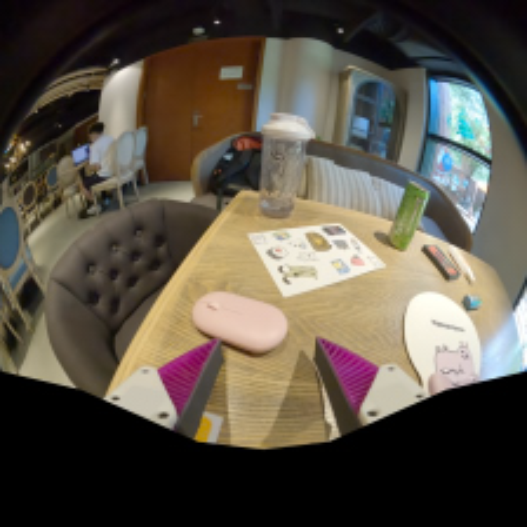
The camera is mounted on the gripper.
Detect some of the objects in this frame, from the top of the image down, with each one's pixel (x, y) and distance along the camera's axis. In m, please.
- clear plastic bottle: [285, 137], 0.308 m
- black backpack: [238, 168], 1.083 m
- striped cushion: [328, 182], 1.051 m
- striped cushion: [389, 194], 1.075 m
- green box: [412, 205], 0.320 m
- white sticker sheet: [311, 257], 0.330 m
- pink computer mouse: [250, 325], 0.198 m

